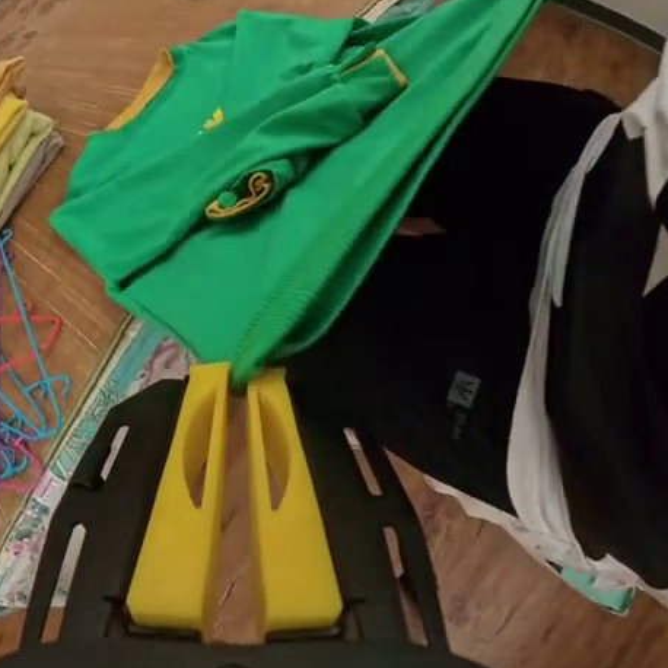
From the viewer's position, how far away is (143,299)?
45.3cm

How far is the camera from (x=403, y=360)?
34.2 centimetres

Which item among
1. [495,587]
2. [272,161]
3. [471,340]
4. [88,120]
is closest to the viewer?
[471,340]

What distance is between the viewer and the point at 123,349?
481 mm

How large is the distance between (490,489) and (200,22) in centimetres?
91.4

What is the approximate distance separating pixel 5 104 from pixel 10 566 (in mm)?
757

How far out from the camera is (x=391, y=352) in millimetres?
347

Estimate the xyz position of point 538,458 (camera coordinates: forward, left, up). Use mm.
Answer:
(289, -159, -89)

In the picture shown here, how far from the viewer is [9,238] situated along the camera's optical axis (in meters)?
0.58

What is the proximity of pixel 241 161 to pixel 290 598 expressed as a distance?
1.575 feet

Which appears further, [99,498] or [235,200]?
[235,200]

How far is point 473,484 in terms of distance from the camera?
13.58 inches

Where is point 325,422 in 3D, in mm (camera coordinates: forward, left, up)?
(99, 2, -21)

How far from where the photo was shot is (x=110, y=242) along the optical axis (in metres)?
0.49

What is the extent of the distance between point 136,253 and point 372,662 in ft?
1.69

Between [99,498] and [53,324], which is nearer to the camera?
[99,498]

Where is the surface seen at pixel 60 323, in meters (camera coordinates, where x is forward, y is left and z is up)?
(0.503, 0.389, 0.022)

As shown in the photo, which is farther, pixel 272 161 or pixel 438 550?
pixel 438 550

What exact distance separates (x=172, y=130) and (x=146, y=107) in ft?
0.32

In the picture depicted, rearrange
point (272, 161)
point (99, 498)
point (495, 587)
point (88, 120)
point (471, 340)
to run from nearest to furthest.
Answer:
1. point (99, 498)
2. point (471, 340)
3. point (272, 161)
4. point (88, 120)
5. point (495, 587)

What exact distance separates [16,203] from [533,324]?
0.81 m

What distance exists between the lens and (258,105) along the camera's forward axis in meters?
0.49

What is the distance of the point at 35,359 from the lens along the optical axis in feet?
1.62
